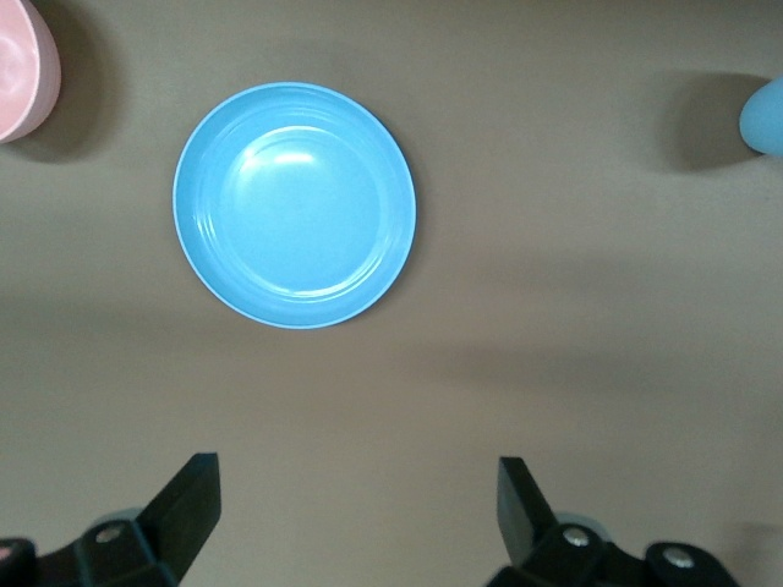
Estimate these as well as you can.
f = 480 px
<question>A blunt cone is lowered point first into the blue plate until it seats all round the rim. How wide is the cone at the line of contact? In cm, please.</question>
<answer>18.9</answer>
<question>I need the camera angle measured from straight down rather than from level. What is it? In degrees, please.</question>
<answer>14</answer>
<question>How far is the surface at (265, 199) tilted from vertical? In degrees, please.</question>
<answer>88</answer>
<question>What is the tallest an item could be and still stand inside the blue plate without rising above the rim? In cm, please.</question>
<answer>1.7</answer>
